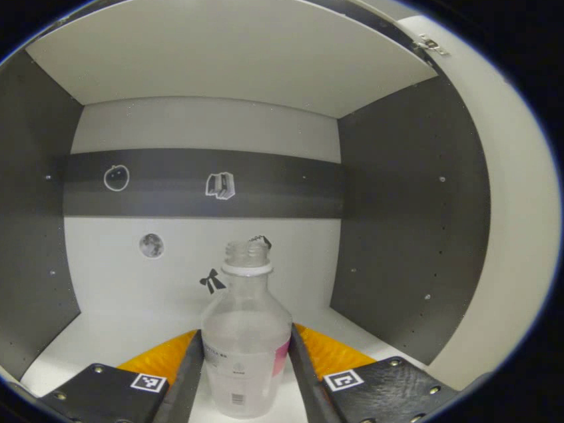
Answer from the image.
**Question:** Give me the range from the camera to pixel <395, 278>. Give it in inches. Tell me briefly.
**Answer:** About 10.7 inches.

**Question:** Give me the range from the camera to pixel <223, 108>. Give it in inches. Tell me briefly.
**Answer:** About 12.0 inches.

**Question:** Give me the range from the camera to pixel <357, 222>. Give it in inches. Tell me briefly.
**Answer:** About 14.3 inches.

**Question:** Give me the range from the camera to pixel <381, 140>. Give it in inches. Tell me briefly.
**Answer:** About 11.9 inches.

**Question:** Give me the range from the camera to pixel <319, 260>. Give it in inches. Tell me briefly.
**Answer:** About 15.3 inches.

